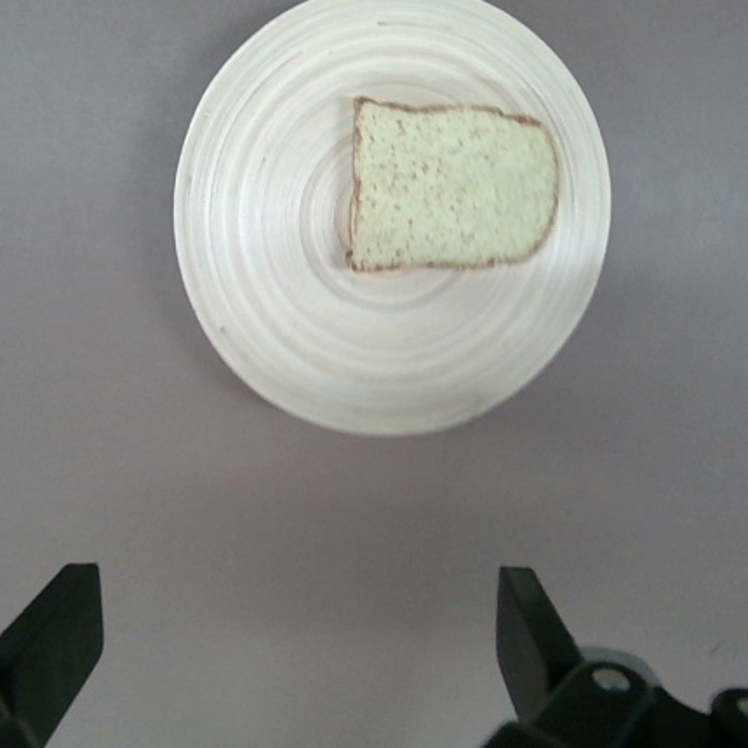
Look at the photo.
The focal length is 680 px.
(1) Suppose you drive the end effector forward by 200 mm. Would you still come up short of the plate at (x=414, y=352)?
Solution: Yes
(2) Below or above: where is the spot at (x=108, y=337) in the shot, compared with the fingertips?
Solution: Above
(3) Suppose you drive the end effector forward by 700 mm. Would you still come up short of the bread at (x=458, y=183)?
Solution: No
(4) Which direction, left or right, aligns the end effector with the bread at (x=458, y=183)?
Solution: Right
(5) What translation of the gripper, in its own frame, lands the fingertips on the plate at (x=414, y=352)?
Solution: 2.5 in to the right / 1.3 in up / 13.6 in forward
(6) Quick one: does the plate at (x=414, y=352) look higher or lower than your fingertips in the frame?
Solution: Higher
